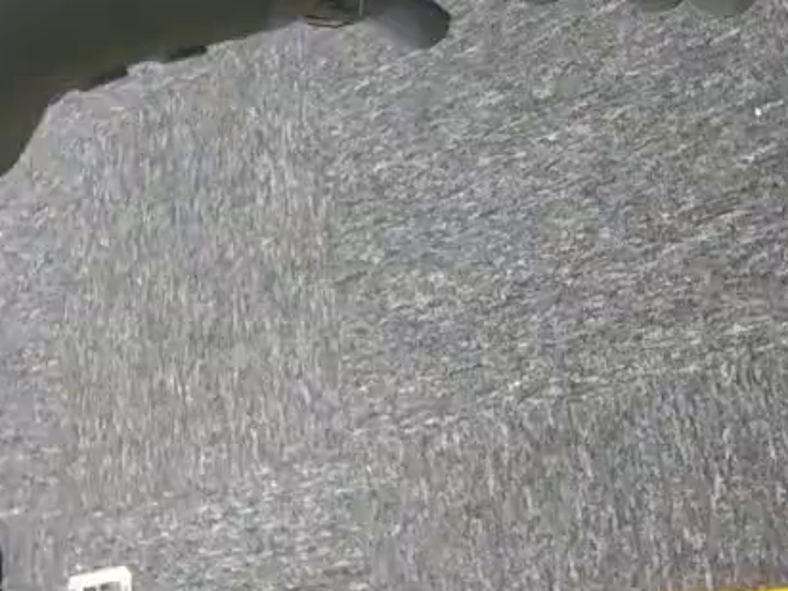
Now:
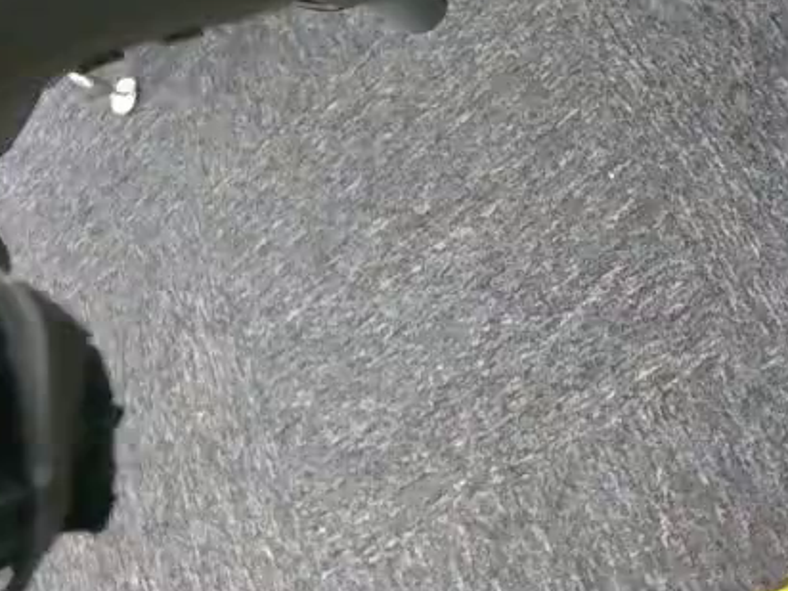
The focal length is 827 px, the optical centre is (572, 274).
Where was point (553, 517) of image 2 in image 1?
[603, 444]
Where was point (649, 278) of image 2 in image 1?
[770, 232]
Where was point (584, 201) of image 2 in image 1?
[720, 132]
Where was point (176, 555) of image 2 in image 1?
[215, 370]
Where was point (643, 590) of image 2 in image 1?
[678, 542]
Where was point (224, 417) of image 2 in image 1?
[288, 251]
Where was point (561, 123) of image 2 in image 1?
[716, 40]
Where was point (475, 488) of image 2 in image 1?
[529, 393]
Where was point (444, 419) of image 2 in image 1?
[513, 316]
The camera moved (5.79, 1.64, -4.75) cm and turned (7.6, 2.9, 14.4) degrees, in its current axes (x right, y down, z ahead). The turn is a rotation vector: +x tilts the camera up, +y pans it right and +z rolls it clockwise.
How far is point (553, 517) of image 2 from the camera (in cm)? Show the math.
Same point in image 1: (603, 444)
Lens distortion: small
With the camera's turn undone = (603, 444) rotated by (-7.6, -2.9, -14.4) degrees = (619, 552)
Disparity in x = 619 − 553 = 66 px
Pixels from centre = 619 − 572 = 47 px
Depth = (focal length × move right − pixels from centre × move ahead) / disparity = (827 × 5.79 − 47 × (-4.75)) / 66 = (4788.33 − (-223.25)) / 66 = 5011.58 / 66 = 75.9 cm
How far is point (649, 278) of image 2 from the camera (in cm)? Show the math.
Same point in image 1: (770, 232)
Lens distortion: small
With the camera's turn undone = (770, 232) rotated by (-7.6, -2.9, -14.4) degrees = (724, 298)
Disparity in x = 724 − 649 = 75 px
Pixels from centre = 724 − 572 = 152 px
Depth = (focal length × move right − pixels from centre × move ahead) / disparity = (827 × 5.79 − 152 × (-4.75)) / 75 = (4788.33 − (-722)) / 75 = 5510.33 / 75 = 73.5 cm
